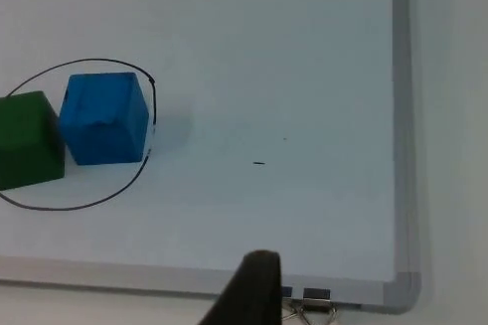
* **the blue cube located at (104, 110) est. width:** 7.0 centimetres.
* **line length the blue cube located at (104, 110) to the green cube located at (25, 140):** 5.7 centimetres.
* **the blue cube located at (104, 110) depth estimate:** 43.7 centimetres.
